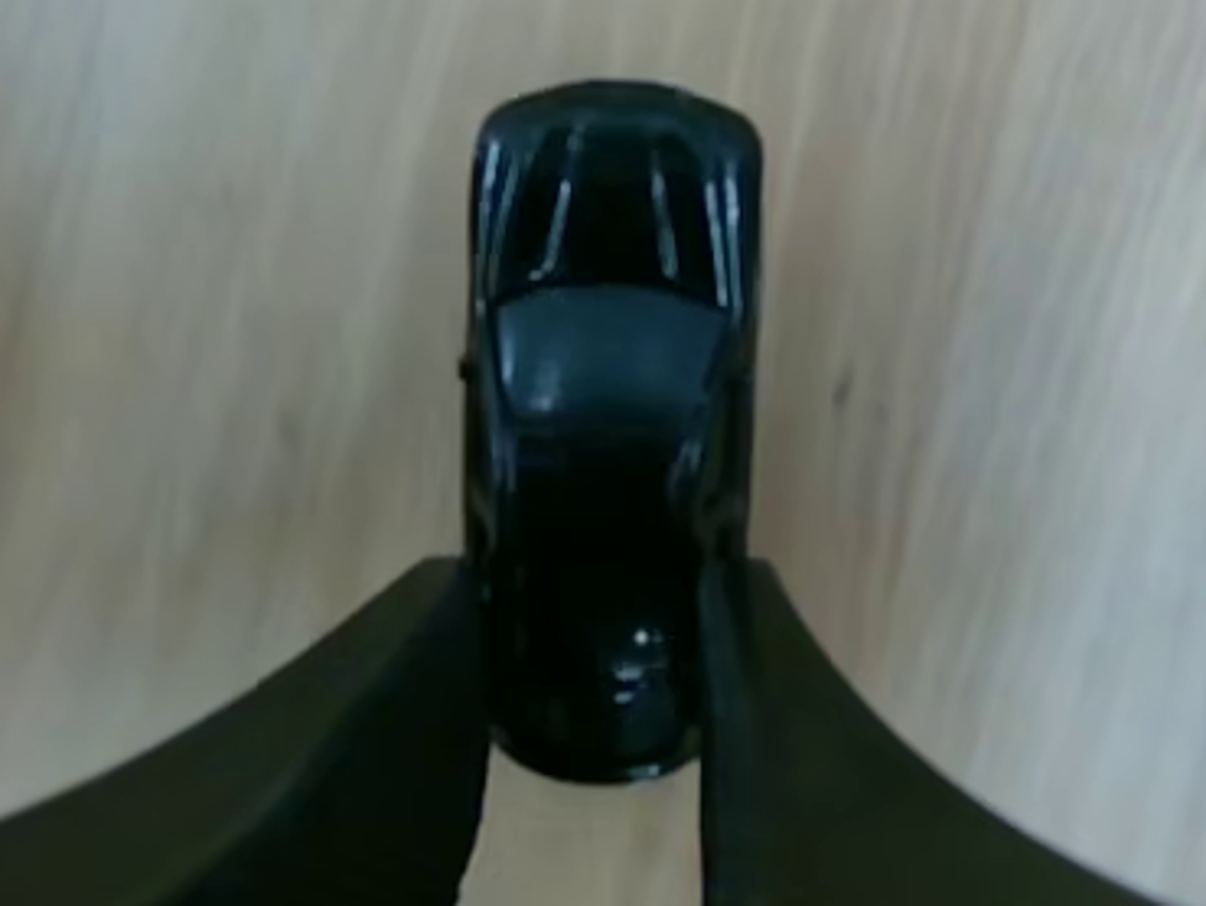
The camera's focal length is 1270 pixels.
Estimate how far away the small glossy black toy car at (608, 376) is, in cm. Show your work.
Actual span ≈ 6.6 cm
Opposite edges: (593, 780), (620, 83)
Span in pixels = √((620 - 593)² + (780 - 83)²) = 698 px
Depth = focal length × actual span / span in pixels = 1270 × 6.6 / 698 = 12.0 cm
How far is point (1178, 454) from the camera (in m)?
0.150
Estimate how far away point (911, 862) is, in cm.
6.0
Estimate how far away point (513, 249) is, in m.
0.114
